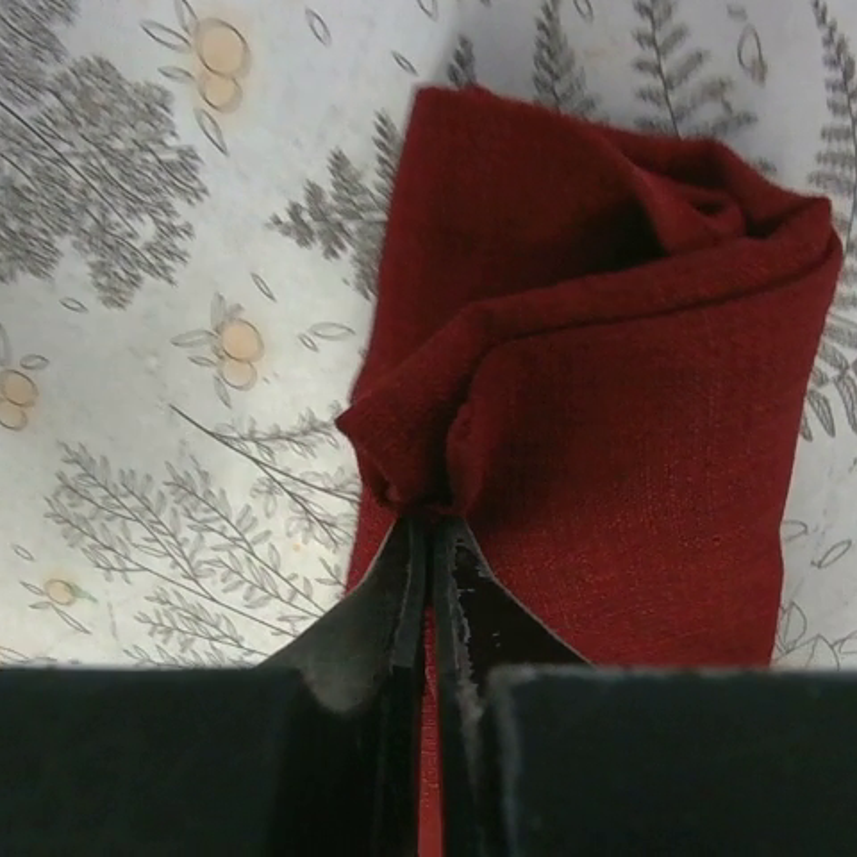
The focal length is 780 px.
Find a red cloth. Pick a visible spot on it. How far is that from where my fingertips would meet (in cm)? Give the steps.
Where the fingertips would meet: pixel (431, 532), depth: about 14.9 cm
Red cloth: pixel (609, 272), depth: about 13.1 cm
Forward = object depth - fingertip depth = 13.1 - 14.9 = -1.8 cm
Right of the fingertips: about 3.0 cm
Down from the fingertips: about -4.6 cm
Straight-line distance = sqrt(forward^2 + right^2 + down^2) = sqrt((-1.8)^2 + 3.0^2 + (-4.6)^2) = 5.8 cm
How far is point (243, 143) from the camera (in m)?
0.16
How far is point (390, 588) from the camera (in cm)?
10.4
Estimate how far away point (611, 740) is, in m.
0.03
